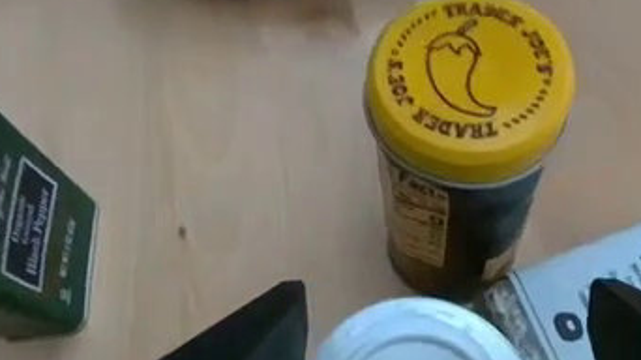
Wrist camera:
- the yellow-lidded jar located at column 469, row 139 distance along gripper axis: 1.3 inches
